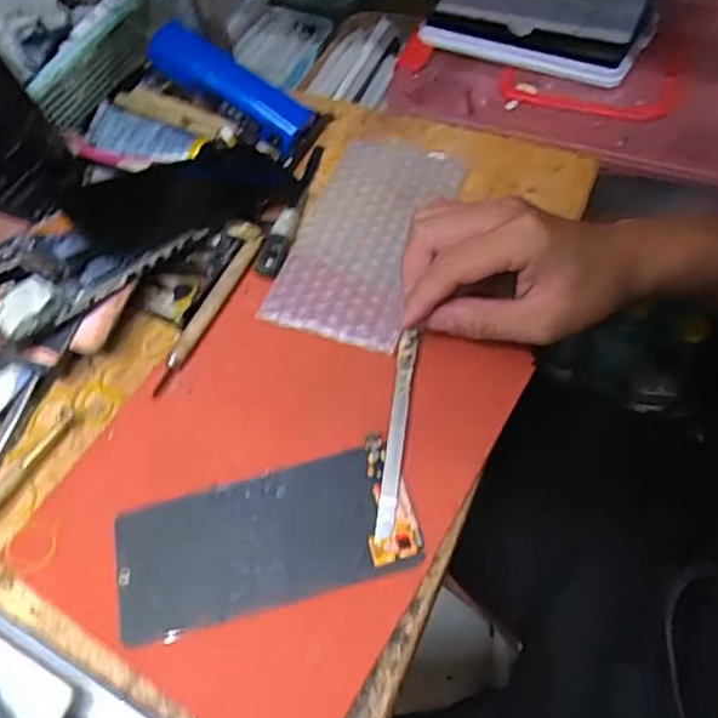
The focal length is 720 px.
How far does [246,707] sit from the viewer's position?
1.137 feet

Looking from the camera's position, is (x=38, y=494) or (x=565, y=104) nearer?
(x=38, y=494)

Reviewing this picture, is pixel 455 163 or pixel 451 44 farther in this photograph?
pixel 451 44

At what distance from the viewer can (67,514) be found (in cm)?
40.1

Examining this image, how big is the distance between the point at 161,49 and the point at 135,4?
2.00 inches

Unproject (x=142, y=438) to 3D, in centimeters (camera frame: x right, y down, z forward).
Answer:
(-12.9, 4.7, 42.5)

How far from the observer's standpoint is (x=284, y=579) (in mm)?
372

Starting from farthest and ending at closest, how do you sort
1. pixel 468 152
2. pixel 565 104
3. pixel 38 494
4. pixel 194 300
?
pixel 565 104 → pixel 468 152 → pixel 194 300 → pixel 38 494

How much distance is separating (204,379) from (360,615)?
0.551 feet

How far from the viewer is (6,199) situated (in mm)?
482

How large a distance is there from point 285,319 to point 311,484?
106 mm

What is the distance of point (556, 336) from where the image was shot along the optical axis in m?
0.398

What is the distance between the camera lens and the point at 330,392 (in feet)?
1.419

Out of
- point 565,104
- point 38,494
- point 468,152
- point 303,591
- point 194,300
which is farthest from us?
point 565,104

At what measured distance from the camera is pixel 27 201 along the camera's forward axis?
494 mm

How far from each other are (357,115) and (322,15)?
28.9 cm

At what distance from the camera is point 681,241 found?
0.408 m

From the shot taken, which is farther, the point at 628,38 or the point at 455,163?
the point at 628,38

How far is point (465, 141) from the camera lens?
513mm

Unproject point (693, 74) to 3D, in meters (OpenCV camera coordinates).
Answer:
(0.255, -0.218, 0.547)

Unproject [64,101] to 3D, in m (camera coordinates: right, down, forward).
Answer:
(-0.225, -0.197, 0.530)

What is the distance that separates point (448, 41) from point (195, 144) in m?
0.243

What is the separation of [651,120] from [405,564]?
0.391 m
